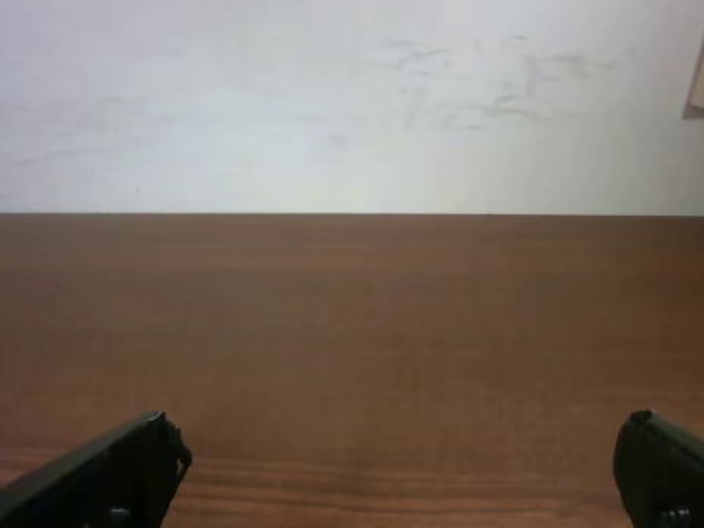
Range to the surface at (574, 383)?
[1] 334 mm
[2] 595 mm
[1]
Could you estimate how far the surface at (361, 144) is from the camera?
[1] 575 mm
[2] 320 mm
[1]
Find the distance between the surface at (698, 314) and the camera.
[1] 96 mm
[2] 195 mm
[3] 396 mm
[3]
Quick check: how far is the surface at (698, 314) from the surface at (88, 467)?
[1] 260 mm
[2] 476 mm
[2]
the surface at (93, 71) vs the surface at (88, 467), which is further away
[1] the surface at (93, 71)
[2] the surface at (88, 467)
[1]
Judging from the image, how far is the surface at (93, 71) from the surface at (361, 144)?
[1] 599 mm
[2] 316 mm
[2]
